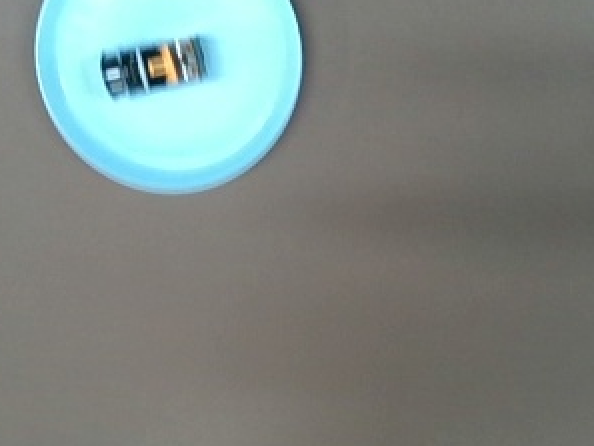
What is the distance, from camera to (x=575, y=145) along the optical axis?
1.848 ft

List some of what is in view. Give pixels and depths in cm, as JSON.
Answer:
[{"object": "switch", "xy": [159, 67], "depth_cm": 51.1}, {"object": "plate", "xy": [171, 145], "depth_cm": 55.9}]

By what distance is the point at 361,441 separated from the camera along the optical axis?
635 millimetres

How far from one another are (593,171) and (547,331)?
126 millimetres

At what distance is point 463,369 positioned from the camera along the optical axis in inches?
24.21

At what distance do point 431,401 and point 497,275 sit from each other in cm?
11.5

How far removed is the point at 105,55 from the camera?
0.52 metres

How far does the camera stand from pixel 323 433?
2.077 feet

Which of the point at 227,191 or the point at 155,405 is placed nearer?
the point at 227,191

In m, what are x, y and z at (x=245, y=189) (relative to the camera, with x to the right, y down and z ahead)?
(-0.039, -0.025, 0.573)

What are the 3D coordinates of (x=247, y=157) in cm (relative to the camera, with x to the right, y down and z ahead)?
(-3.6, -4.7, 55.0)

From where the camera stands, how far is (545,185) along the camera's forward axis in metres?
0.57

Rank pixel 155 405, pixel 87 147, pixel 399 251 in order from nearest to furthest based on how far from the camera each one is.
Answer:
pixel 87 147 → pixel 399 251 → pixel 155 405

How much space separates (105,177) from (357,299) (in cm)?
21.2

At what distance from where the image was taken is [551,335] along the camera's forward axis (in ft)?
1.99

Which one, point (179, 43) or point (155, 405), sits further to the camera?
point (155, 405)

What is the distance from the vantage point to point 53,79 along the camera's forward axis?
21.08 inches

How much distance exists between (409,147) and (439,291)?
0.373ft
